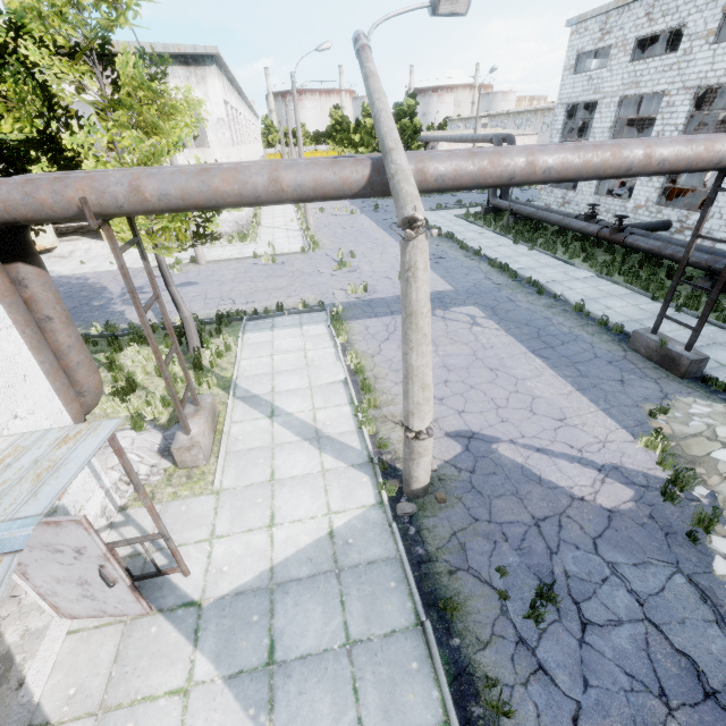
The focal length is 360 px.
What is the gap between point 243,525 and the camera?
20.8 feet

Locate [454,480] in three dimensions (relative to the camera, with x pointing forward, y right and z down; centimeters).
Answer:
(696, 175, 225)

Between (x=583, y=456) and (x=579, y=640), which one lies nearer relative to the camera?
(x=579, y=640)

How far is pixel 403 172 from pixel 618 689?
22.9 feet

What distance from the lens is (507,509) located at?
6.38 meters

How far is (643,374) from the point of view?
9.59 m

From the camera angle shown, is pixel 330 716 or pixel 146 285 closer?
pixel 330 716

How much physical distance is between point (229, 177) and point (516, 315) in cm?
1076

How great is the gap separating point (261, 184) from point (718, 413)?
10539 millimetres

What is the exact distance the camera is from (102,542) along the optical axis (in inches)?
168

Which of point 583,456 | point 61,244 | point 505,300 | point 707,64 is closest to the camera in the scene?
point 583,456

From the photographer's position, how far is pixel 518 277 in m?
16.2

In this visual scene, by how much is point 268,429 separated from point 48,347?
4.26m

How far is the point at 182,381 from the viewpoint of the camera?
10.1 m

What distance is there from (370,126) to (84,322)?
49.3 m

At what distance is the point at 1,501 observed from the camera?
9.91 ft

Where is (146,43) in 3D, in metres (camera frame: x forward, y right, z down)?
(19.34, -11.52, -17.02)

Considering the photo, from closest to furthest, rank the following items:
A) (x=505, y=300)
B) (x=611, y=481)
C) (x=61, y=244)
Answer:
(x=611, y=481) < (x=505, y=300) < (x=61, y=244)

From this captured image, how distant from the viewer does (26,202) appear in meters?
4.78

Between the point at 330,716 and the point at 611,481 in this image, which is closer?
the point at 330,716

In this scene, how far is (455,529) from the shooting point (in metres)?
6.11

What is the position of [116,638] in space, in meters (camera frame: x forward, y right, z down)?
(4.96, -3.37, 3.76)

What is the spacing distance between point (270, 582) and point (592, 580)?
4780 millimetres
